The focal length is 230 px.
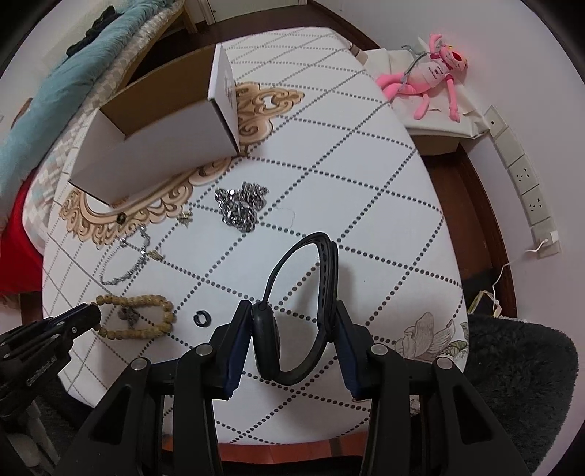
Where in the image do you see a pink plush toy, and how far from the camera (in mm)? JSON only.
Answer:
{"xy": [428, 80], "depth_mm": 445}

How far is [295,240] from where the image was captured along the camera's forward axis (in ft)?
0.561

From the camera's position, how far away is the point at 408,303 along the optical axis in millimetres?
151

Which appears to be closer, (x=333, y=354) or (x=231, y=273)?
(x=333, y=354)

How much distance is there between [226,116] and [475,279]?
77.8 centimetres

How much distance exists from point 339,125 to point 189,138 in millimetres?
139

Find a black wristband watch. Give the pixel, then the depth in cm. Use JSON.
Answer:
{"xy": [304, 304], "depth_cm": 16.0}

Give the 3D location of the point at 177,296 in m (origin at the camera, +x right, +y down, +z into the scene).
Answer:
(-0.095, 0.039, 0.171)

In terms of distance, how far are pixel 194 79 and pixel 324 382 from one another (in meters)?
0.332

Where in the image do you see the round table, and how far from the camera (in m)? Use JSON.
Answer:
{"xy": [366, 175], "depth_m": 0.177}

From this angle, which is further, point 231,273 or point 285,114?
point 285,114

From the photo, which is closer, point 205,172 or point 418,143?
point 205,172

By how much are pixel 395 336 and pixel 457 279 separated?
73mm

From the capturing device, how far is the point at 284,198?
0.180 meters

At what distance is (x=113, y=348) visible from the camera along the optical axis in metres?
0.165

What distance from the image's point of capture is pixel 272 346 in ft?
0.322

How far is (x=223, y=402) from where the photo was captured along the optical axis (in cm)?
14.7

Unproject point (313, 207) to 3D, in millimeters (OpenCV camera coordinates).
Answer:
(18, -33, 176)

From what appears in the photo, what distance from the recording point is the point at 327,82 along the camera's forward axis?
0.210 meters

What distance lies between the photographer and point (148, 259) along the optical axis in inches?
7.15
